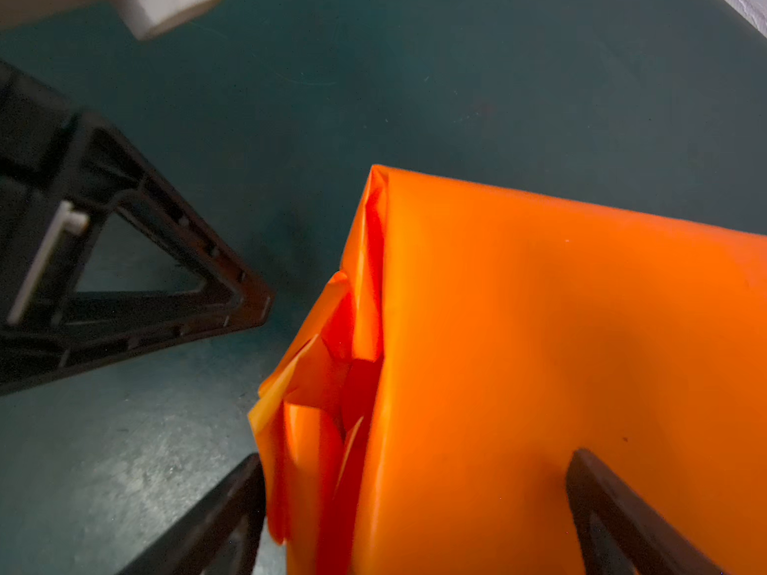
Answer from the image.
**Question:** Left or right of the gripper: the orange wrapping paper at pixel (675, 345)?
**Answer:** right

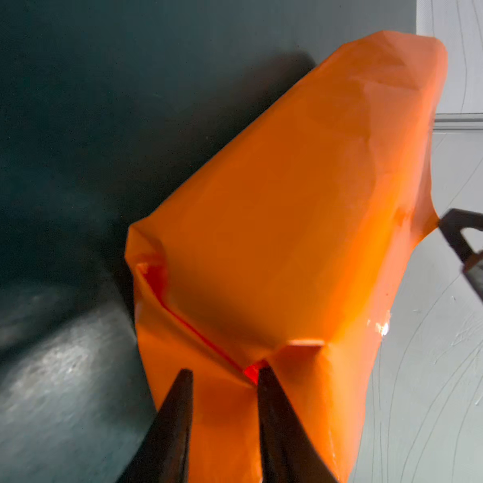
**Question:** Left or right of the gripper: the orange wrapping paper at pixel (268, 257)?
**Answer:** right

